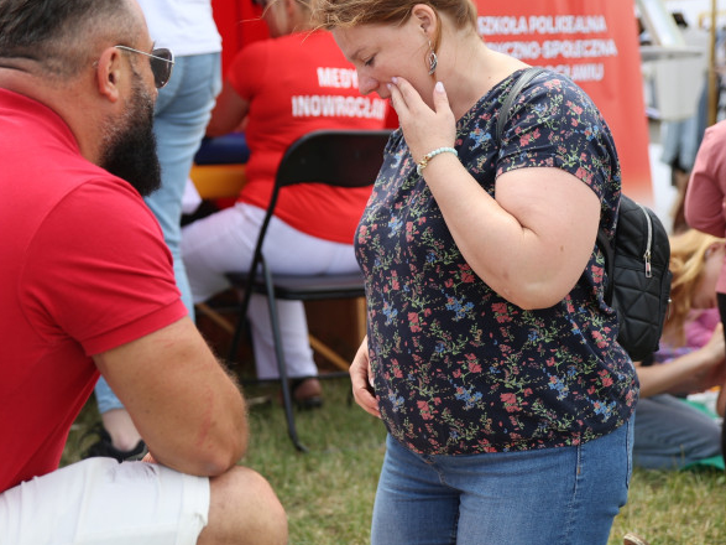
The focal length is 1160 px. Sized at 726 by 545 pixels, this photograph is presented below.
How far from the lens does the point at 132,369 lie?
156 cm

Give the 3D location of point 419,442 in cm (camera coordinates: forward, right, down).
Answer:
(202, 10, 29)

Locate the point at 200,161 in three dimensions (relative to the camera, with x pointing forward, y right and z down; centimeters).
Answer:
(485, -68, -46)

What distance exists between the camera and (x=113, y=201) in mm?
1550

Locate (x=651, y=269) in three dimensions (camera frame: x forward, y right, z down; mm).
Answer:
(2065, 501, -4)

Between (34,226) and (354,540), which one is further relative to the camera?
(354,540)

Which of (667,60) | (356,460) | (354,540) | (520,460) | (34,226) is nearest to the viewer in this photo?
(34,226)

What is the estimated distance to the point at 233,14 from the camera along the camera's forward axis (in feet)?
21.5

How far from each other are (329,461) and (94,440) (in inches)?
32.3

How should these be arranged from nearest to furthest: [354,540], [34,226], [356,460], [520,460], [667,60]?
[34,226]
[520,460]
[354,540]
[356,460]
[667,60]

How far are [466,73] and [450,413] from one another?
0.57 metres

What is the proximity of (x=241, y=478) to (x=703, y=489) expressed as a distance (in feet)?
7.01

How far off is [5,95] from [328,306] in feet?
11.7

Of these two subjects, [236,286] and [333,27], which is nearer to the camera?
[333,27]

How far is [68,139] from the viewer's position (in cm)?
167

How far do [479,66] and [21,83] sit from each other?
2.51 ft

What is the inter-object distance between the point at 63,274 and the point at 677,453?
105 inches

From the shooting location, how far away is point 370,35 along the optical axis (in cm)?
194

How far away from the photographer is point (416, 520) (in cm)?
213

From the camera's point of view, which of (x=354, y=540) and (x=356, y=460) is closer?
(x=354, y=540)

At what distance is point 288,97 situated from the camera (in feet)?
13.8

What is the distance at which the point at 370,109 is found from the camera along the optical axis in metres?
4.39

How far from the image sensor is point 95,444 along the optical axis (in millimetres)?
3495
